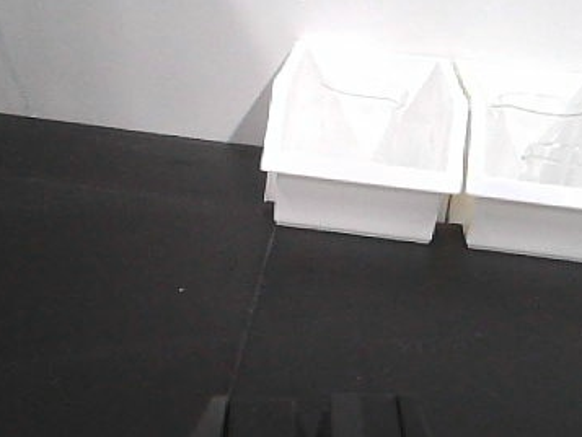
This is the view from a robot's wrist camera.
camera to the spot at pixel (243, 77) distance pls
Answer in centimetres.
Around 83.5 cm.
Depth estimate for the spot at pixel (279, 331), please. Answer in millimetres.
That's 504 mm.
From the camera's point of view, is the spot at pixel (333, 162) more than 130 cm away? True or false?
False
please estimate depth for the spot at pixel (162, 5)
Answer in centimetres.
It's 81.2 cm away.
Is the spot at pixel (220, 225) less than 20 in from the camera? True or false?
False
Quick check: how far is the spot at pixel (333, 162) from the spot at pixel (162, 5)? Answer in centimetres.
roughly 29.7 cm
